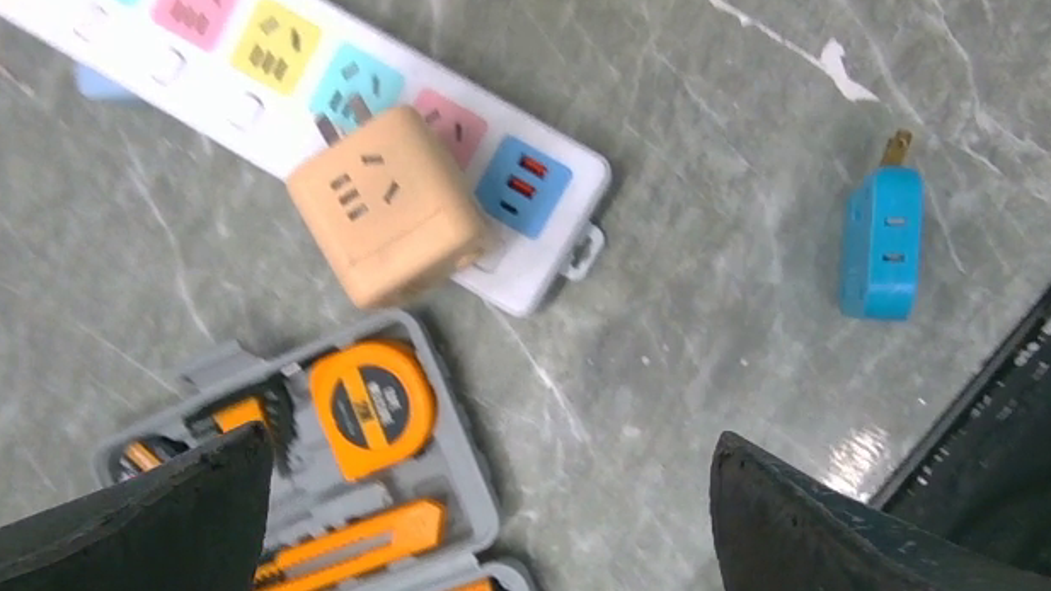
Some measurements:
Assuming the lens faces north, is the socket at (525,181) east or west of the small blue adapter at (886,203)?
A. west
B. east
A. west
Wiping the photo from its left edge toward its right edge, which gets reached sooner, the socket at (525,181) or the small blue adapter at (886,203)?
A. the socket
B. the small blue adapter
A. the socket
